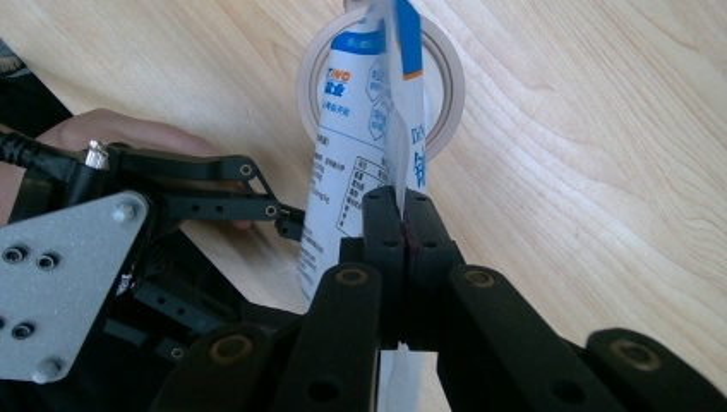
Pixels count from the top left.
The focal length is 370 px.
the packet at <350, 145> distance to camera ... 138 mm.
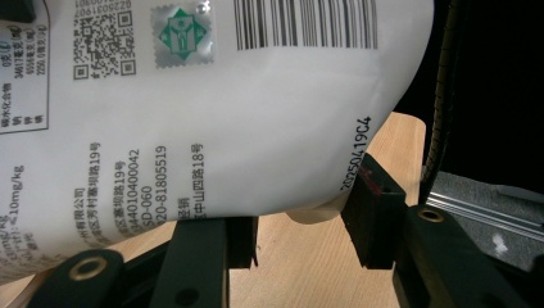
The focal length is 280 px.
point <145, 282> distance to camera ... 63 mm.
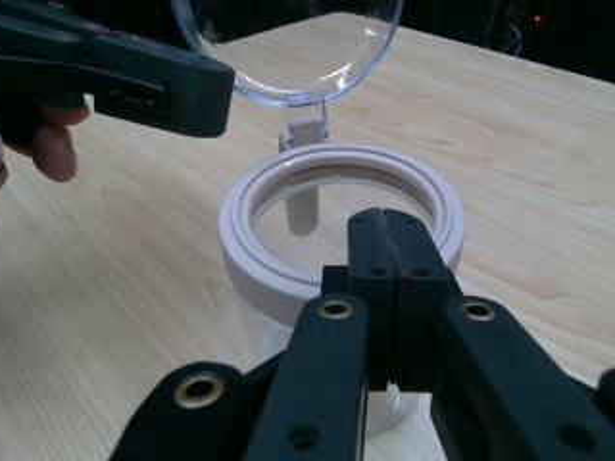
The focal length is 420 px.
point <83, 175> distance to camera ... 325 mm.
